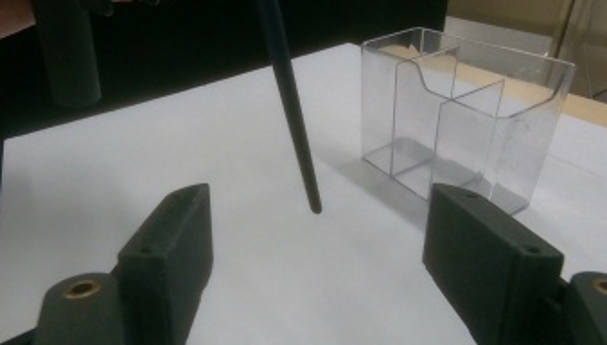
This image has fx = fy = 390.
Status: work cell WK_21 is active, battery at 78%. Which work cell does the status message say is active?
The active work cell is WK_21.
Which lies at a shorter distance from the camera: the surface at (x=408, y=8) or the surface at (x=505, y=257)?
The surface at (x=505, y=257).
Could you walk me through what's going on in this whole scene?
Two dark gripper fingers reach in from the bottom corners over a white surface. A thin dark rod points down toward the surface from above, with a thicker dark cylindrical piece at the upper left. On the right stands a clear plastic container with dividers, and the background is mostly black.
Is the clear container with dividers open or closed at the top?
Open at the top
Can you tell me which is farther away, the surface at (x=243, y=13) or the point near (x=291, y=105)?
The surface at (x=243, y=13).
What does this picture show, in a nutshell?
It shows a gripper's view of a white tabletop with a thin dark rod and a clear divided plastic organizer.
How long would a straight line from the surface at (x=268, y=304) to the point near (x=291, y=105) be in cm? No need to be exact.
13 centimeters.
